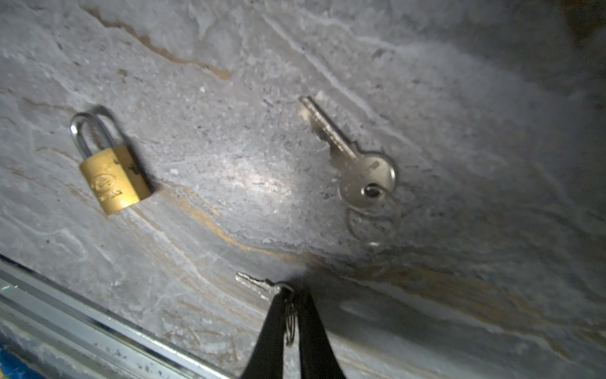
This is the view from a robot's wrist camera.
If the brass padlock should be pushed away from the small key at [367, 171], do the fingers go on its right or left side in the camera image?
A. left
B. right

B. right

Reading this photo left to right like a line of text, which comes first, the small key at [367, 171] or the brass padlock?
A. the small key
B. the brass padlock

B. the brass padlock

